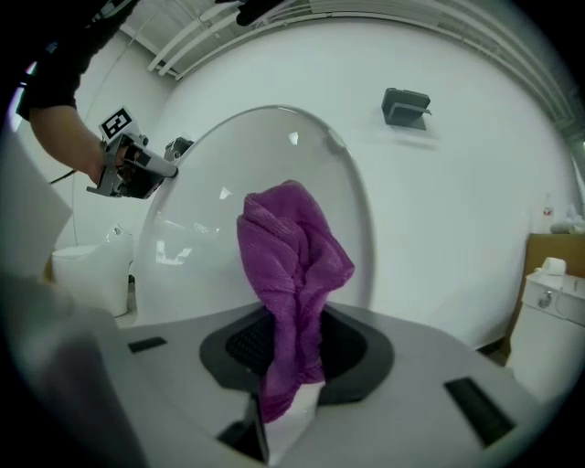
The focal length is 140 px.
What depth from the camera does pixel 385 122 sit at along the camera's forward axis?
1.183ft

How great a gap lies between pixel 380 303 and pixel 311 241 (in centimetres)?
41.9

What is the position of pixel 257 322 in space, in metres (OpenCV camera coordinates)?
(-0.022, 0.053, 0.070)

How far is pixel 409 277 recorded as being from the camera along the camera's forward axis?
339mm

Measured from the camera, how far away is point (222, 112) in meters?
0.561

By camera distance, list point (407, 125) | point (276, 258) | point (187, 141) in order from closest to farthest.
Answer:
point (276, 258) → point (407, 125) → point (187, 141)

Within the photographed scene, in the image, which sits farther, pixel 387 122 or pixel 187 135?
pixel 187 135

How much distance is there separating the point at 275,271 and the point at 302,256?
2.2 centimetres

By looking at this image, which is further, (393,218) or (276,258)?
(393,218)

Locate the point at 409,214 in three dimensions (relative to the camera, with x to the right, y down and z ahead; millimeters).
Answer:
(344, -53, 344)

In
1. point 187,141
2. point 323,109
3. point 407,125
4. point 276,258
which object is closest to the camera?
point 276,258

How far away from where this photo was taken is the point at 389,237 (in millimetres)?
361

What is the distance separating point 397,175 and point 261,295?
1.589ft

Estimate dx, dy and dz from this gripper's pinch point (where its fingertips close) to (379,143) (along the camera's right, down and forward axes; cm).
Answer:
(28.6, -34.6, 26.3)

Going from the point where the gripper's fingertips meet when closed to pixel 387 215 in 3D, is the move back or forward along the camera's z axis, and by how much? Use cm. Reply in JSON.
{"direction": "forward", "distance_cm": 25.8}

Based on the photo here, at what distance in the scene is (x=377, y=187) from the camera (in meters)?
0.373

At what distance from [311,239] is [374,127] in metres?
0.531

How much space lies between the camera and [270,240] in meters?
0.096

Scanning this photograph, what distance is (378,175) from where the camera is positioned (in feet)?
1.220

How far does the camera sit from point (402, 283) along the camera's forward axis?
0.345 m

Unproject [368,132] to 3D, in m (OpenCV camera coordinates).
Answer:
(0.251, -0.344, 0.379)

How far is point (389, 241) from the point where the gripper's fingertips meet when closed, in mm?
382

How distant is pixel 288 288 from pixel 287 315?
0.019 metres

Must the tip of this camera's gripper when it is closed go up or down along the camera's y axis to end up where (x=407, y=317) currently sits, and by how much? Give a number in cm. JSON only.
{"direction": "down", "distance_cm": 22.6}

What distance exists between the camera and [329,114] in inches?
16.48

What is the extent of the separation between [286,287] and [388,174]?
1.507 ft

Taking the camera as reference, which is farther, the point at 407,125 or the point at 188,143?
the point at 188,143
